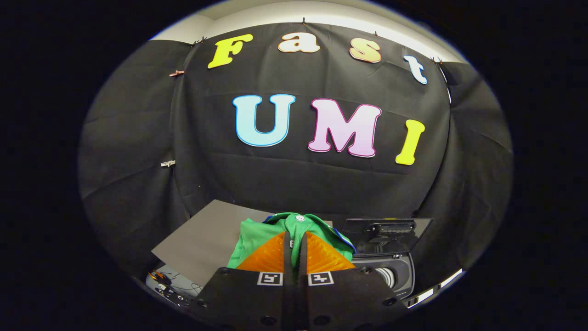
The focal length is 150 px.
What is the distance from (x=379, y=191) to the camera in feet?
2.52

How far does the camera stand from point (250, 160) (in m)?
0.77

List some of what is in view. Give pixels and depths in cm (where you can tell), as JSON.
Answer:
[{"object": "bench", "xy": [202, 239], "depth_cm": 25.0}, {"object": "small dark washing machine", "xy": [395, 271]}]

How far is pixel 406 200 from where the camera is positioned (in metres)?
0.77

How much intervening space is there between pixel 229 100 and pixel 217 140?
260 mm

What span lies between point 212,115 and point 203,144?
0.675 ft

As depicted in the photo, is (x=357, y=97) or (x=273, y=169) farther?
(x=273, y=169)

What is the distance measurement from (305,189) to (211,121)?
2.247ft

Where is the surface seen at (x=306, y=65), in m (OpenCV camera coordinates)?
(0.048, -0.600, 0.555)

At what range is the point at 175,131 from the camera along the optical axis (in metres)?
0.70

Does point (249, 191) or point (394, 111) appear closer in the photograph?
point (394, 111)

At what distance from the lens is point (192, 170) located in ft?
2.69

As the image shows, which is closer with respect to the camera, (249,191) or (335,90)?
(335,90)

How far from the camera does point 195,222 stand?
0.29 metres

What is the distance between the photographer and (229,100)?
0.65 metres

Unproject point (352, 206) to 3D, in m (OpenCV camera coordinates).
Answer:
(0.322, 0.229, 0.818)

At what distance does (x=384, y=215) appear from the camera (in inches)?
32.34

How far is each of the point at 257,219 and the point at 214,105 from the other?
72.3 cm
